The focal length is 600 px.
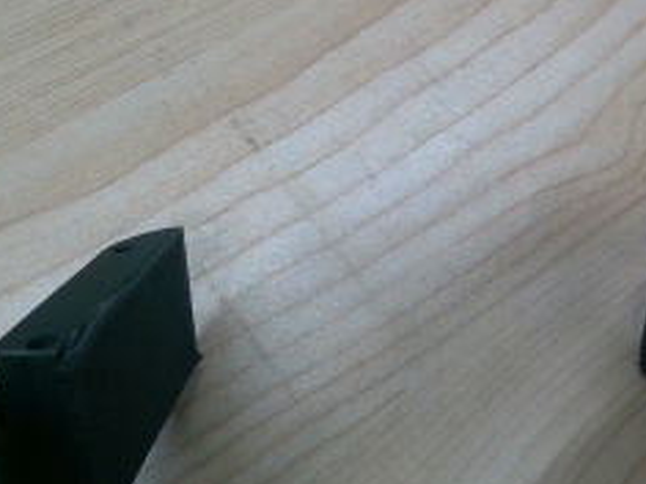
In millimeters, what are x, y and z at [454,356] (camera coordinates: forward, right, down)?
(101, 23, 20)

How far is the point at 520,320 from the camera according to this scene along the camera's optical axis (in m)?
0.103

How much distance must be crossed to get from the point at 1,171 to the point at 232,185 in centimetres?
4.8

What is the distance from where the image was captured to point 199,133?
0.127m

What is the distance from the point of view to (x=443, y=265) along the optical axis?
0.357 ft

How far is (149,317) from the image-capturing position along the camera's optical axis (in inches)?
3.09

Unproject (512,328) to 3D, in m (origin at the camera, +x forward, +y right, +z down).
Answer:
(0.102, 0.033, 0.015)

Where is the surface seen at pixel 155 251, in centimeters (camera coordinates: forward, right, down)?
(8.4, -2.3, 0.1)

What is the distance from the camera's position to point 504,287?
4.16 inches

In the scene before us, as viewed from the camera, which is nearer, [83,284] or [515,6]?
[83,284]

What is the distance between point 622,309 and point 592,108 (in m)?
0.046

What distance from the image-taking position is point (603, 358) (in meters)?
0.098

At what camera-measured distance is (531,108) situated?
4.87 inches

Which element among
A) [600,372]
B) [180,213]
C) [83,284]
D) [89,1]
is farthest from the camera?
[89,1]

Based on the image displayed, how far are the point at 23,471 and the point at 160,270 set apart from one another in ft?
0.094

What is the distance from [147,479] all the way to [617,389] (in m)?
0.079

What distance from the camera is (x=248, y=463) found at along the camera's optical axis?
0.096 metres

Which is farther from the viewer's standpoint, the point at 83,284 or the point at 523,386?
the point at 523,386

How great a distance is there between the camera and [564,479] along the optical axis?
0.090 meters

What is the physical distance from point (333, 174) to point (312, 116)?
0.050 ft

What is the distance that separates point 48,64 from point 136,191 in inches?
1.65

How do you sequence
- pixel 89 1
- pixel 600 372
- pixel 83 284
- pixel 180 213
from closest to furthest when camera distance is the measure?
pixel 83 284, pixel 600 372, pixel 180 213, pixel 89 1

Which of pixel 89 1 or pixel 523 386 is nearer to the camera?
pixel 523 386
